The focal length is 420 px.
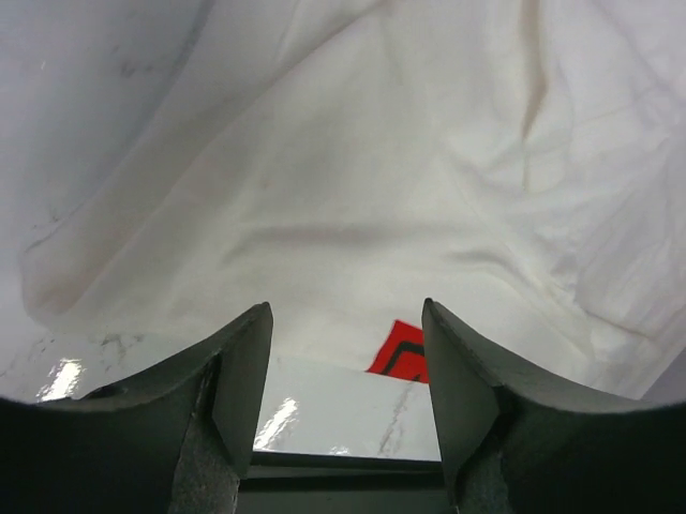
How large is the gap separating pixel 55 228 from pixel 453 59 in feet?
0.573

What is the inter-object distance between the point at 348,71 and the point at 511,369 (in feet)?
0.432

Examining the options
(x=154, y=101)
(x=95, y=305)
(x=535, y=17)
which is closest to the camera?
(x=154, y=101)

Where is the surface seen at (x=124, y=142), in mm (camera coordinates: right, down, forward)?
(-75, -39, 140)

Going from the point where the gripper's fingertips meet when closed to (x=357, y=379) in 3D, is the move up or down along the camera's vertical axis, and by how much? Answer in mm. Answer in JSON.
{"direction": "down", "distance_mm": 58}

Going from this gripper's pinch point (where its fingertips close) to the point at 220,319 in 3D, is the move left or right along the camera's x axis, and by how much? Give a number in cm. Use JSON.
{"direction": "left", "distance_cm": 5.8}

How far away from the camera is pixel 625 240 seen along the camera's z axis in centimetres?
37.1

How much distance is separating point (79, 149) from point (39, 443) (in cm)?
12.0

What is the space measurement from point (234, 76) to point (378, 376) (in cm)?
20.3

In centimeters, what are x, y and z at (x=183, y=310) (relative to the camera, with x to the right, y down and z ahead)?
(-7.1, 2.2, 18.1)

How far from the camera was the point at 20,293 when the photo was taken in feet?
0.478

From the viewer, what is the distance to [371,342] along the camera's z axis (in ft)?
0.845

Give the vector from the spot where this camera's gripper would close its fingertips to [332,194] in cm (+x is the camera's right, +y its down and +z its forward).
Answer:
(-0.6, -4.8, 4.2)

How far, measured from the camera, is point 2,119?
0.121m

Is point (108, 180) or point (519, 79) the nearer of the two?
point (108, 180)

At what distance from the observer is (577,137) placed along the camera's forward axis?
0.862 feet

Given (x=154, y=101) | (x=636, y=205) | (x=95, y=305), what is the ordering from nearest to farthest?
(x=154, y=101) → (x=95, y=305) → (x=636, y=205)

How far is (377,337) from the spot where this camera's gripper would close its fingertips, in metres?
0.115

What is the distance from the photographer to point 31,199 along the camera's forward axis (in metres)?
0.134

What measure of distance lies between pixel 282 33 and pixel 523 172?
16.9 centimetres

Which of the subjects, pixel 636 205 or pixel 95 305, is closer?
pixel 95 305

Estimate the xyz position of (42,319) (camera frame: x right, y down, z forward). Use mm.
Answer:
(-113, 22, 153)

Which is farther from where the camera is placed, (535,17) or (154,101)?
(535,17)

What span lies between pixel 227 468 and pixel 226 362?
24 millimetres

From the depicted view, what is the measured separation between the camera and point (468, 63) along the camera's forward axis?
194 mm

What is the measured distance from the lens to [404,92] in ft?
0.607

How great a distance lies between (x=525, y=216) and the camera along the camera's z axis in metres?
0.275
